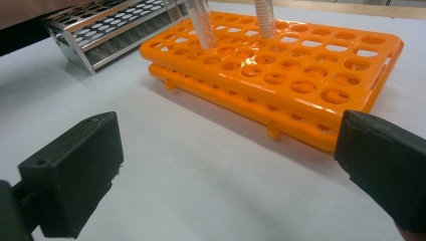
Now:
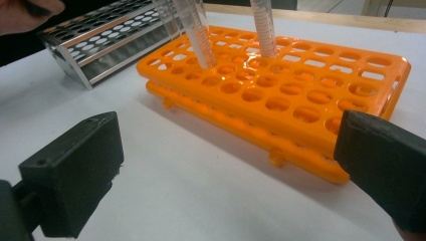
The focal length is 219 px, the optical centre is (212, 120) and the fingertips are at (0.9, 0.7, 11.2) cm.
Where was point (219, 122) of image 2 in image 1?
[220, 99]
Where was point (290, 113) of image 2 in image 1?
[288, 86]
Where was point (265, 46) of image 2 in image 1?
[264, 27]
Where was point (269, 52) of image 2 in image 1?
[268, 34]
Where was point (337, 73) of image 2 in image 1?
[332, 51]
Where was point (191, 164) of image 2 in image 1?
[192, 139]
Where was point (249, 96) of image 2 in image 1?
[249, 73]
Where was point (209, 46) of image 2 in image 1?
[211, 29]
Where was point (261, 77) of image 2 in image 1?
[260, 56]
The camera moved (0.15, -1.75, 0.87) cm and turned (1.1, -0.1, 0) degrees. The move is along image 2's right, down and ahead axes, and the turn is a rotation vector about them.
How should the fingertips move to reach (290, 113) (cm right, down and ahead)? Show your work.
Match in image 1: (288, 86)
Lens distortion: small
With the camera's turn undone = (288, 86) rotated by (-1.1, 0.1, 0) degrees = (288, 90)
Disparity in y = 90 - 113 = -23 px
Pixels from centre = 90 - 120 = -30 px
Depth = (focal length * move down - pixels from centre * move ahead) / disparity = (219 * (-1.75) - (-30) * 0.87) / (-23) = (-383.25 - (-26.1)) / (-23) = -357.15 / (-23) = 15.5 cm
Right of the camera = (x - centre x) * depth / focal length = (290 - 212) * 15.5 / 219 = 5.5 cm
Down from the camera = (y - centre y) * depth / focal length = (113 - 120) * 15.5 / 219 = -0.5 cm
From the fingertips = (right, down, depth) - fingertips = (5.5, -0.5, 15.5) - (0.9, 0.7, 11.2) = (4.6, -1.2, 4.3) cm
Would closing now pinch that exact spot? no
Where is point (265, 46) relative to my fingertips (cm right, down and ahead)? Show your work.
Match in image 1: (264, 27)
Lens distortion: small
With the camera's turn undone = (264, 27) rotated by (-1.1, 0.1, 0) degrees = (264, 32)
Disparity in y = 32 - 46 = -14 px
Pixels from centre = 32 - 120 = -88 px
Depth = (focal length * move down - pixels from centre * move ahead) / disparity = (219 * (-1.75) - (-88) * 0.87) / (-14) = (-383.25 - (-76.56)) / (-14) = -306.69 / (-14) = 21.9 cm
Right of the camera = (x - centre x) * depth / focal length = (265 - 212) * 21.9 / 219 = 5.3 cm
Down from the camera = (y - centre y) * depth / focal length = (46 - 120) * 21.9 / 219 = -7.4 cm
From the fingertips = (right, down, depth) - fingertips = (5.3, -7.4, 21.9) - (0.9, 0.7, 11.2) = (4.4, -8.1, 10.7) cm
Would closing now pinch that exact spot? no
